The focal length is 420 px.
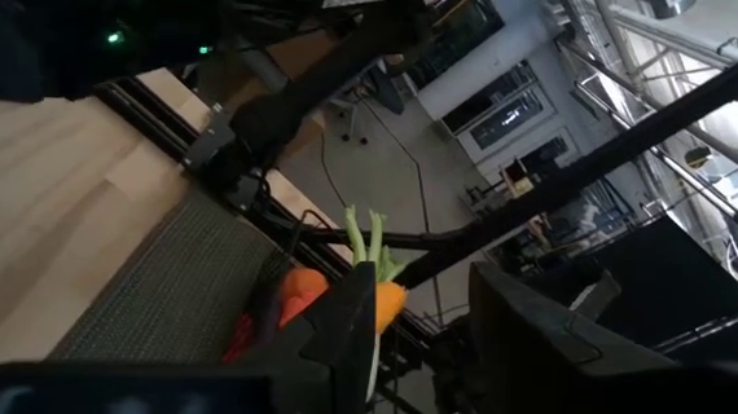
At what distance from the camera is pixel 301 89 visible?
1.931 feet

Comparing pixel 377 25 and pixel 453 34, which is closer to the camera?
pixel 377 25

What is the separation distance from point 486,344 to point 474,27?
5.581 m

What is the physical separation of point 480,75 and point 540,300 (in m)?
5.579

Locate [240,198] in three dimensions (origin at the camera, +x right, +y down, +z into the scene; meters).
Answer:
(-0.204, -0.013, 0.679)

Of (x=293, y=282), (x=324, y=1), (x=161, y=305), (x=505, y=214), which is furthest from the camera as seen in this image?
(x=505, y=214)

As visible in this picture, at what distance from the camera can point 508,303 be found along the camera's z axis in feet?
0.260

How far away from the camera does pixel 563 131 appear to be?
5.214 metres

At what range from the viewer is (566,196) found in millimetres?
676

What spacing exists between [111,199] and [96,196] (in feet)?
0.056

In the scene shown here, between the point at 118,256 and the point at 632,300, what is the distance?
2.665 metres

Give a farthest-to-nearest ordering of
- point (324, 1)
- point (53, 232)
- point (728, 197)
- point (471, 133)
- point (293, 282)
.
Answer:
1. point (471, 133)
2. point (728, 197)
3. point (293, 282)
4. point (53, 232)
5. point (324, 1)

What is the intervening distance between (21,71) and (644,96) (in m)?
5.623

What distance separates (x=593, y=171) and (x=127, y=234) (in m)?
0.668

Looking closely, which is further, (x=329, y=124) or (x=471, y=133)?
(x=471, y=133)

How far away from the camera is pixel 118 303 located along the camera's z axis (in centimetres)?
45.6

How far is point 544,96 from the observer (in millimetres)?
5195

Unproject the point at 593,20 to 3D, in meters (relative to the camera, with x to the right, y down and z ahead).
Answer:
(2.619, -2.181, 4.735)

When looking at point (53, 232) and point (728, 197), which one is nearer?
point (53, 232)

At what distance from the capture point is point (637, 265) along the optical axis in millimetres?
2454

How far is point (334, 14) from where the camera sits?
1.357 ft

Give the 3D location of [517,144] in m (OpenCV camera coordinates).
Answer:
(1.921, -0.812, 5.337)

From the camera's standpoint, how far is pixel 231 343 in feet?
1.782
